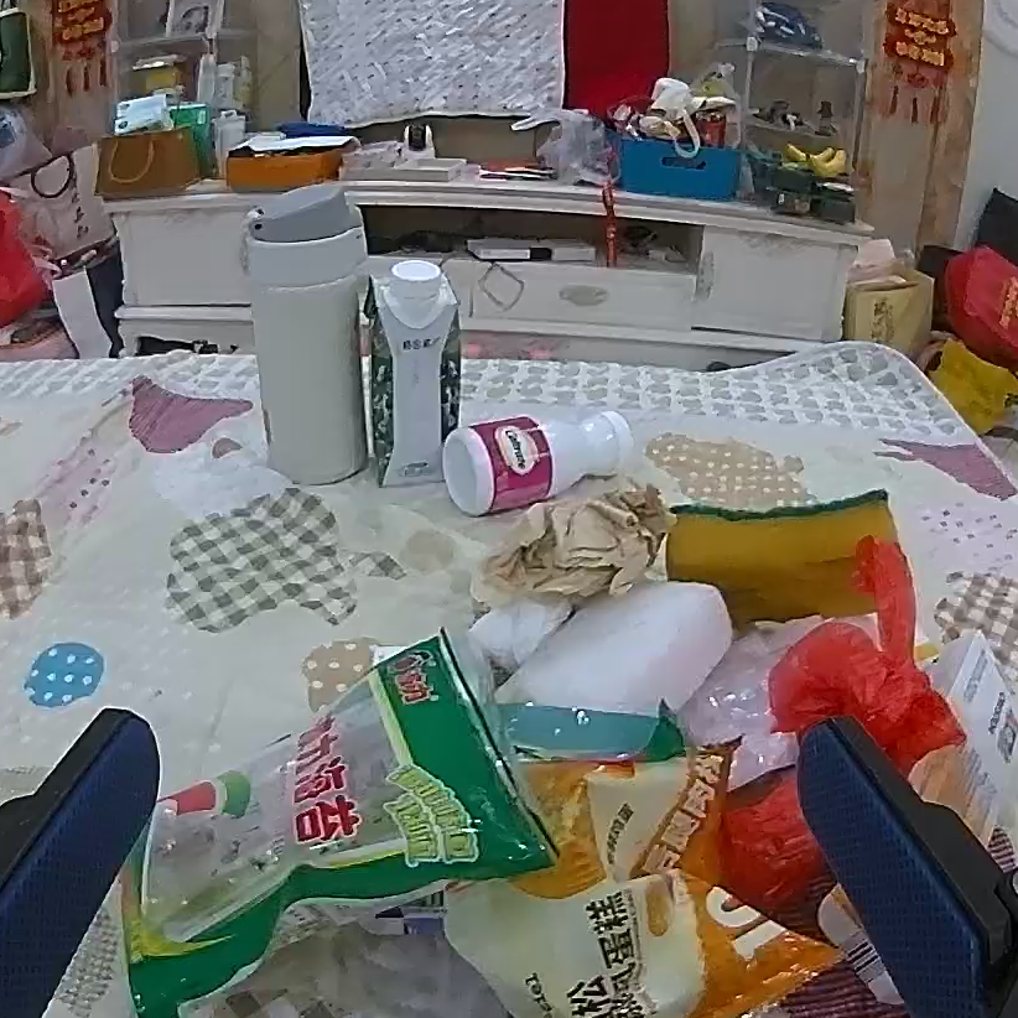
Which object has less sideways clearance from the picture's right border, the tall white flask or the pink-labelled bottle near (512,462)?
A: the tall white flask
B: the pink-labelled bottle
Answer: B: the pink-labelled bottle
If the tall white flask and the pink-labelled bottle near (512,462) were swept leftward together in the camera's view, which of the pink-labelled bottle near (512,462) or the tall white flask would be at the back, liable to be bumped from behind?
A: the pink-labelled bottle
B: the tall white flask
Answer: A: the pink-labelled bottle
